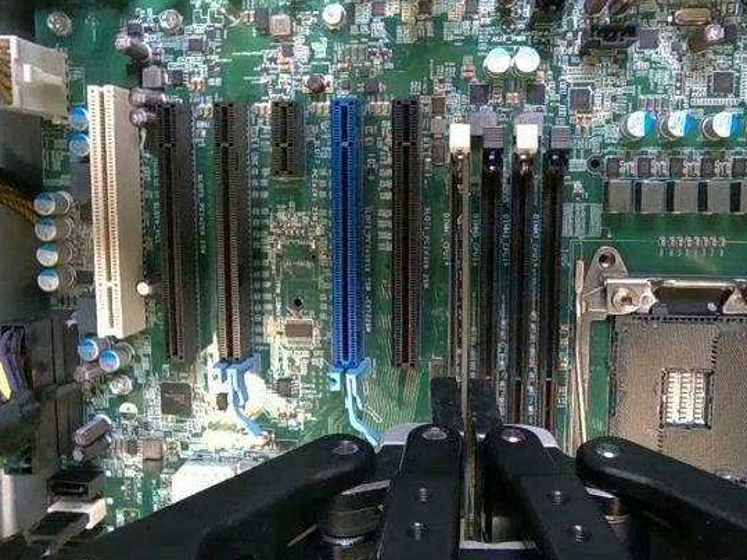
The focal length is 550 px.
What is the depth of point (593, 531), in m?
0.08
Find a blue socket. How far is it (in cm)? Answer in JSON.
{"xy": [345, 236], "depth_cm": 18.3}
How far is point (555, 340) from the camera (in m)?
0.18
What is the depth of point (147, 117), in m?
0.18
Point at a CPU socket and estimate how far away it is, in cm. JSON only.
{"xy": [689, 387], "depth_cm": 18.4}
